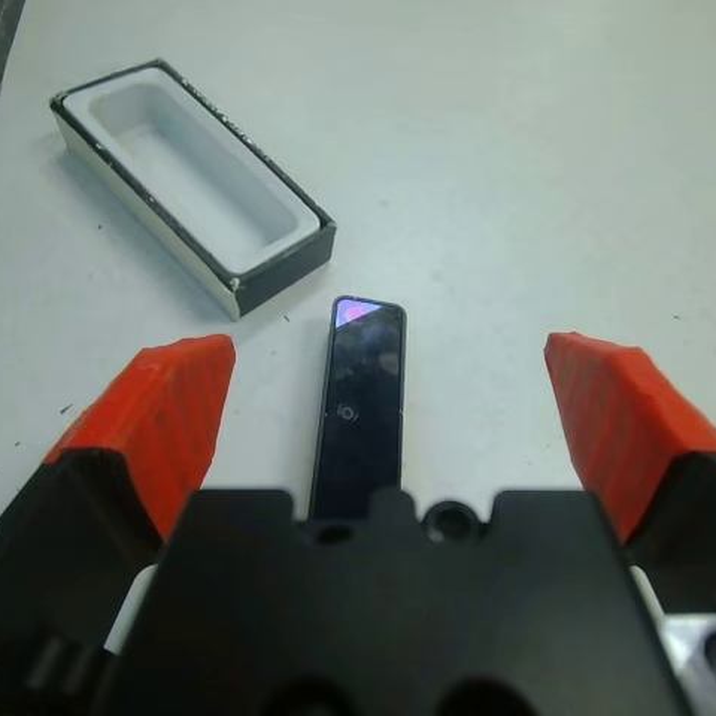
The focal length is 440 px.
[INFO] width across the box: 5.1 cm
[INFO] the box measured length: 10.5 cm
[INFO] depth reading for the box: 15.2 cm
